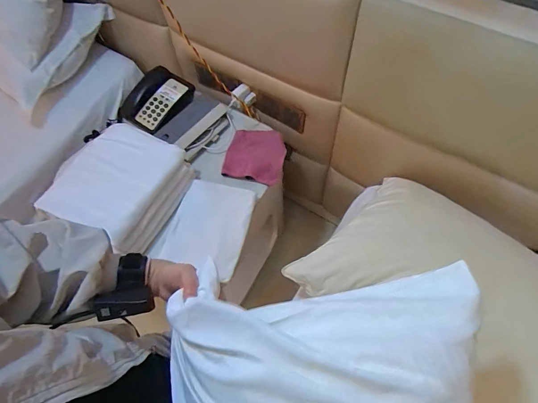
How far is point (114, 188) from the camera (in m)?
0.84
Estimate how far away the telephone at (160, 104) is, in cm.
109.2
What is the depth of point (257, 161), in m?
0.98
